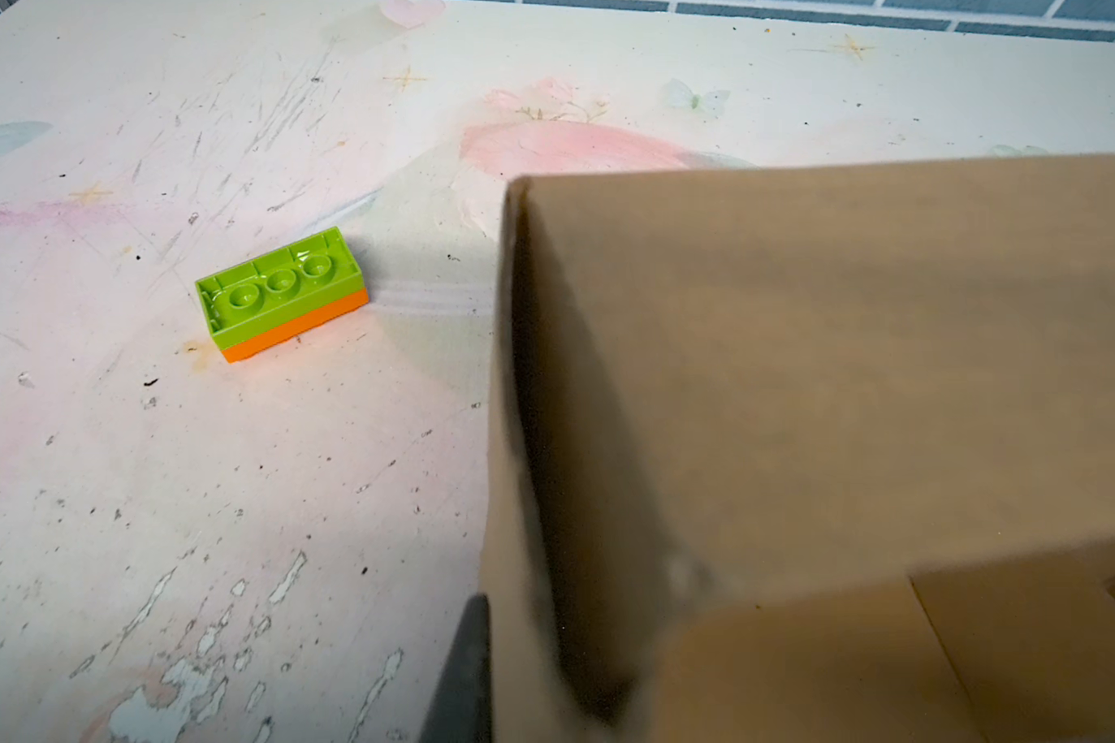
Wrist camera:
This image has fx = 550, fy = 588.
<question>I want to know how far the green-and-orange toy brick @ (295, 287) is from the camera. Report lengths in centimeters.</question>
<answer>24.3 cm from the camera.</answer>
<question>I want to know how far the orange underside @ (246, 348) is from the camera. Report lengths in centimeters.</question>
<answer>23.8 cm from the camera.</answer>
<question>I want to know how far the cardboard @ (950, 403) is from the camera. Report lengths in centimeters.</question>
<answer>6.1 cm from the camera.</answer>
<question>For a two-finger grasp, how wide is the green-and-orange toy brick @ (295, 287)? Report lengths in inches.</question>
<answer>About 1.5 in, judging by the image.</answer>
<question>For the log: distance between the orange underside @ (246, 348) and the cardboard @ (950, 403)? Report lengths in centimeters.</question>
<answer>Just about 24.0 cm.</answer>
